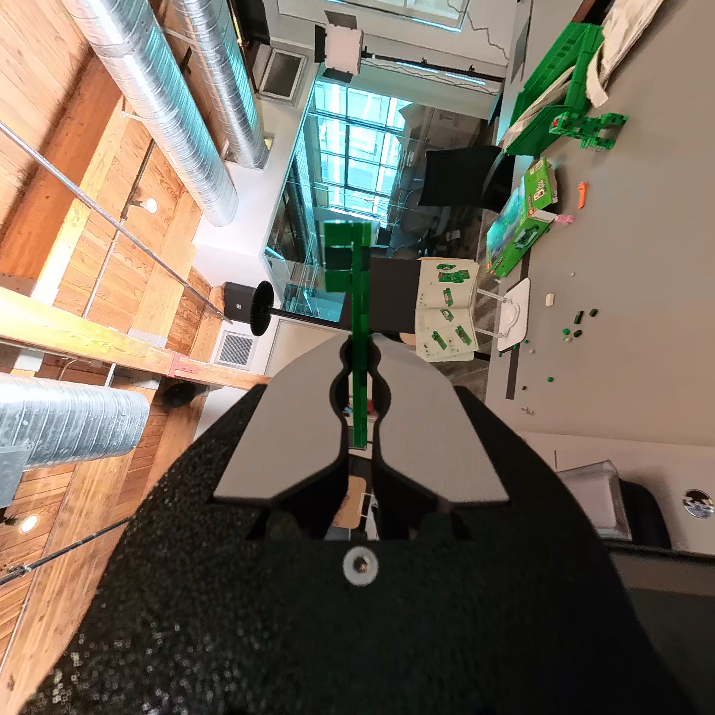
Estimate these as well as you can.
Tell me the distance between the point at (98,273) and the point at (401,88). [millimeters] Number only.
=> 4246
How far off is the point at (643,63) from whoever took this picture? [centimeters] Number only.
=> 69.2
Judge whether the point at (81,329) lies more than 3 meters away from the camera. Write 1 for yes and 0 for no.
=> 0
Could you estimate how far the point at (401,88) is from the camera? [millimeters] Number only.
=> 3983
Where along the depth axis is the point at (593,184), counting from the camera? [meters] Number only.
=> 0.773
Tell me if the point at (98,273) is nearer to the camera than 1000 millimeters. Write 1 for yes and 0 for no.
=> 0
